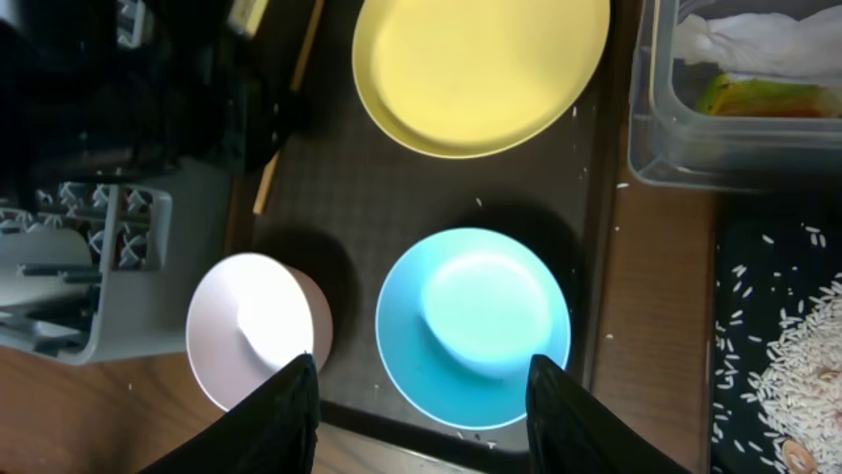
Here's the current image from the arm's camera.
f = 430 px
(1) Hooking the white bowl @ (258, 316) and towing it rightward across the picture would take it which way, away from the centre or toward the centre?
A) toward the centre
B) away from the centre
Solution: A)
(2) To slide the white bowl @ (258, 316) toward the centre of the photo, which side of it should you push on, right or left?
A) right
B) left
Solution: B)
